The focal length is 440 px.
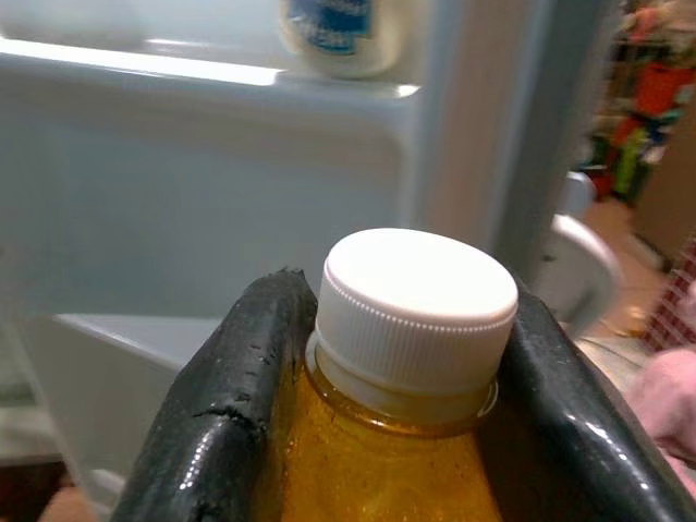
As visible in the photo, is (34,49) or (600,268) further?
(600,268)

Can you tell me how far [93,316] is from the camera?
377 mm

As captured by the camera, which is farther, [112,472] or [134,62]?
[112,472]

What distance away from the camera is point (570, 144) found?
20.1 centimetres

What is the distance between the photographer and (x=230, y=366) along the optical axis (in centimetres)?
6.1

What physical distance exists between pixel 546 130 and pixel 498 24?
56 mm

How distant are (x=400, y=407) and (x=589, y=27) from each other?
0.18 m

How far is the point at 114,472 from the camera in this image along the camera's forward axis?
49.7cm

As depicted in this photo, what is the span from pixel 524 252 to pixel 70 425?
483mm

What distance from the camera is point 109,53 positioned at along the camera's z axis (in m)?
0.25

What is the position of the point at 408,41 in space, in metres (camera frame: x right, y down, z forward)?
(0.026, -0.093, 0.183)

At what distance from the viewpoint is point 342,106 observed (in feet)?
0.66

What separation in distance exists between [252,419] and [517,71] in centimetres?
16.2

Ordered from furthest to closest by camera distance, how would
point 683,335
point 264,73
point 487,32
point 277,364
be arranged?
point 683,335 → point 264,73 → point 487,32 → point 277,364

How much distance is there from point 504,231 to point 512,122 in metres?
0.06

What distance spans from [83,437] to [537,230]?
49.9cm

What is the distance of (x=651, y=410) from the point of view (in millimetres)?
922

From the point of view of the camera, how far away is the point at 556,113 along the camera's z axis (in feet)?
0.61

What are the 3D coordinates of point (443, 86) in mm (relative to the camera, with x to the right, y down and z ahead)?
(36, -66, 164)

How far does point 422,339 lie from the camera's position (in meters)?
0.06

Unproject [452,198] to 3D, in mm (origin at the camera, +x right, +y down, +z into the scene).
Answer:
(45, -27, 189)

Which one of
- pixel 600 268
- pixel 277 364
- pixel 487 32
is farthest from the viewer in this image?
pixel 600 268

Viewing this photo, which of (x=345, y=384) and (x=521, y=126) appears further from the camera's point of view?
(x=521, y=126)
